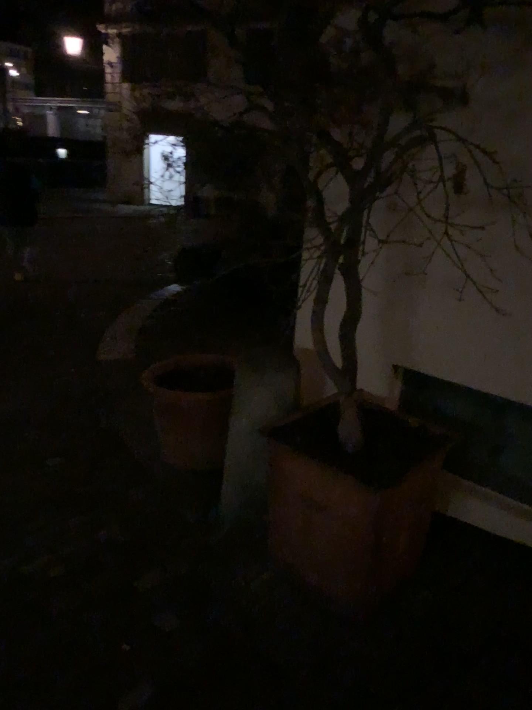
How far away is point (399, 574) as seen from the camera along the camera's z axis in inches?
81.3

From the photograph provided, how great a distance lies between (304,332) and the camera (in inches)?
102

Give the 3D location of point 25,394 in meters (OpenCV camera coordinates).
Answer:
(-1.60, 0.31, 3.88)

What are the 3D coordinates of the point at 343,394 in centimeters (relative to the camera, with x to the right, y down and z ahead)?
(25, 15, 188)

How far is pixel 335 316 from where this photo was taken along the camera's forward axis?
2.55 meters

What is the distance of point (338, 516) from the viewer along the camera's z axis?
71.7 inches

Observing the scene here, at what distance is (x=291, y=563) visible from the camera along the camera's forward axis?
2102 mm

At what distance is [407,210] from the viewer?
58.1 inches

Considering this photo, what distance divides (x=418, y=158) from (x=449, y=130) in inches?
11.3

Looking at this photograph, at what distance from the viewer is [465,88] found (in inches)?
75.4

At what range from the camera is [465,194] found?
68.3 inches

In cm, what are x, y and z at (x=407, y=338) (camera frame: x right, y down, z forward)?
(56, -3, 231)

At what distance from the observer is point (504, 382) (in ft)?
6.75

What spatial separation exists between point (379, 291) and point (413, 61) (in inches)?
32.8

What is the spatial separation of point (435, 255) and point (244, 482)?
1.14 m
